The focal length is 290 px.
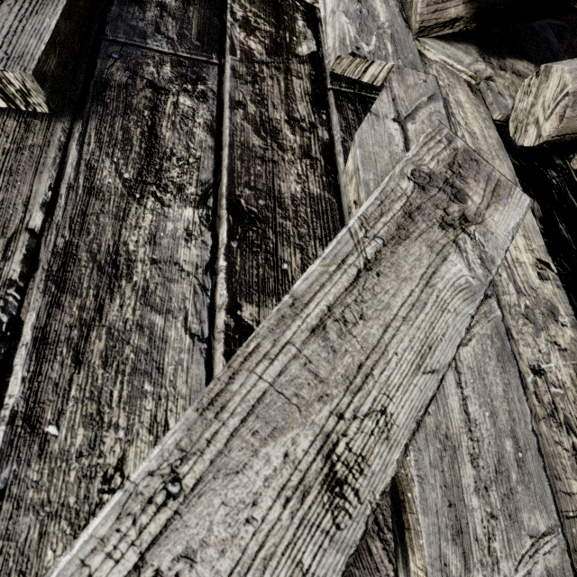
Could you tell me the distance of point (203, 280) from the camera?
3.56 ft

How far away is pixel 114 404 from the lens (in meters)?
0.88

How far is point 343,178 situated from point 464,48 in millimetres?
1686

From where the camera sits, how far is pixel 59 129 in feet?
3.82

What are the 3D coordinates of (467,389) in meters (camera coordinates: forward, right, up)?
(1.08, 0.67, -0.38)

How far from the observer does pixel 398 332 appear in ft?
3.10

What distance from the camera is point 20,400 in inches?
32.5

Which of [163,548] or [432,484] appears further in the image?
[432,484]

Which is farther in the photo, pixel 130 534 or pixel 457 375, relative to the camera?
pixel 457 375

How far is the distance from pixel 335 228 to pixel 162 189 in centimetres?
76

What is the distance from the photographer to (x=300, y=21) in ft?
6.11

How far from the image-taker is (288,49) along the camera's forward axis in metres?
1.73

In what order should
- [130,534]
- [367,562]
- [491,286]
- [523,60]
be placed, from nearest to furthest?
[130,534]
[367,562]
[491,286]
[523,60]

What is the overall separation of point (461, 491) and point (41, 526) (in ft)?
4.03

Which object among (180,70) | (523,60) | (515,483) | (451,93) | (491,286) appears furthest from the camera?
(523,60)

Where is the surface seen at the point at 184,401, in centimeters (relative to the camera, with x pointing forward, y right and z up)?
(93, -33, -36)

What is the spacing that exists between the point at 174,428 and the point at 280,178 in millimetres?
1097

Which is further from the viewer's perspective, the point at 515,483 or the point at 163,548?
the point at 515,483

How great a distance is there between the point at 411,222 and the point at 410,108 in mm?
801

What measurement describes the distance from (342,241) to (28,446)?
110cm

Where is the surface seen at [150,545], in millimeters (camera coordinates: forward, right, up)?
(650, -312, -580)

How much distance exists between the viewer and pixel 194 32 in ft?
5.16

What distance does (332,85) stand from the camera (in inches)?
67.0
